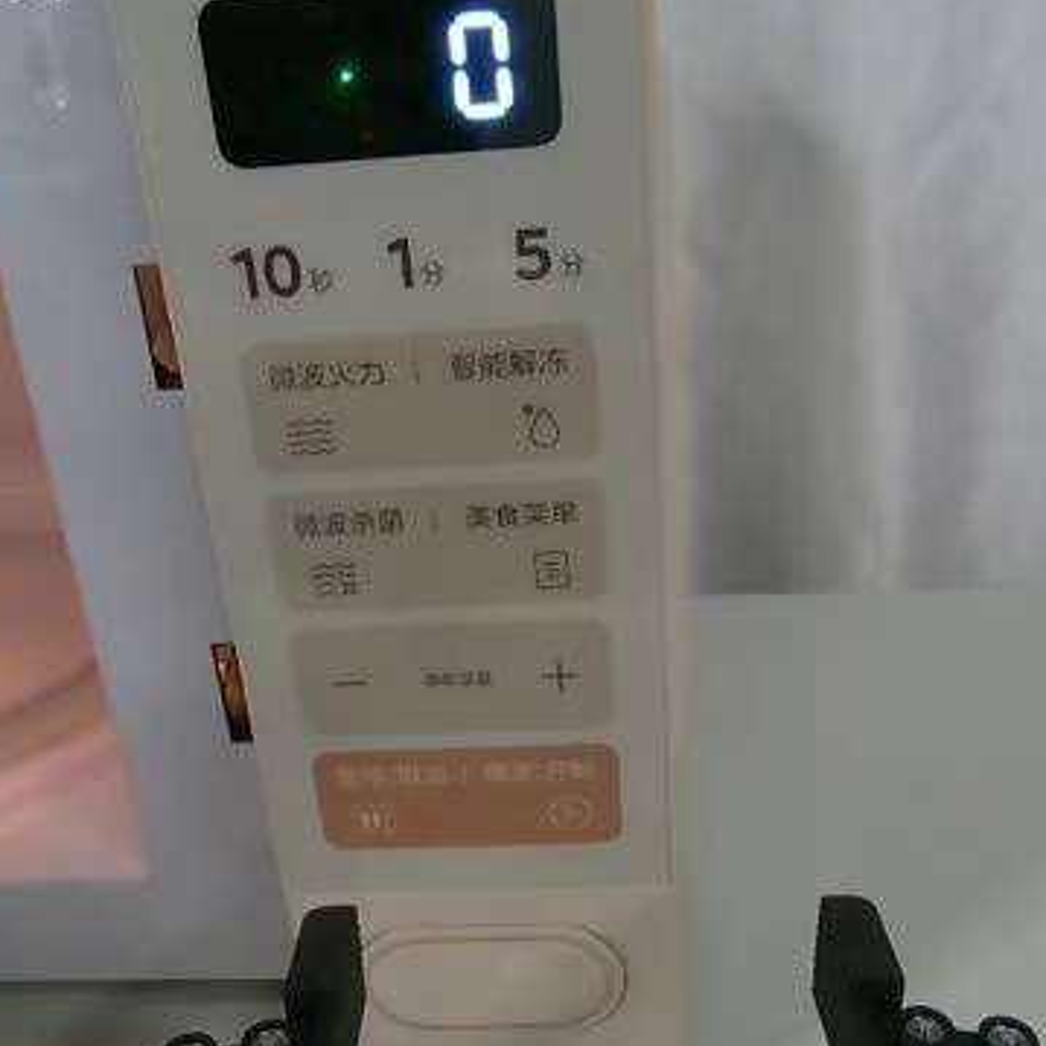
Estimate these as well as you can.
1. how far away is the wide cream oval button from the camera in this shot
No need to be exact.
24 cm
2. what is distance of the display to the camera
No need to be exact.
17 cm
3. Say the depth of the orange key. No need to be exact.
22 cm
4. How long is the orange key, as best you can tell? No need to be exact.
6 cm
